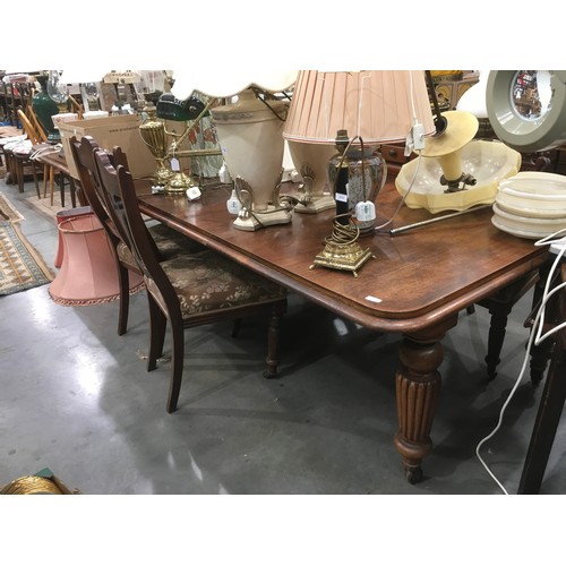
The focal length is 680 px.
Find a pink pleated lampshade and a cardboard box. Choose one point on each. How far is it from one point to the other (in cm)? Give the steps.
Pink pleated lampshade: pixel (358, 105), depth ≈ 179.9 cm
Cardboard box: pixel (110, 139), depth ≈ 304.4 cm
Difference in the image plane ≈ 98.2 cm
Depth difference = 304.4 - 179.9 = 124.5 cm
Straight-line distance = sqrt(difference in the image plane^2 + depth difference^2) = sqrt(98.2^2 + 124.5^2) = 158.6 cm
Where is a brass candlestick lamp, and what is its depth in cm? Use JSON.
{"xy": [354, 143], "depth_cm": 183.6}
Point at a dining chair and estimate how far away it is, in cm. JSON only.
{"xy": [187, 283], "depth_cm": 243.1}
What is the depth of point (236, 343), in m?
2.964
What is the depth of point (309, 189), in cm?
239.1
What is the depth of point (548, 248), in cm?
193.1
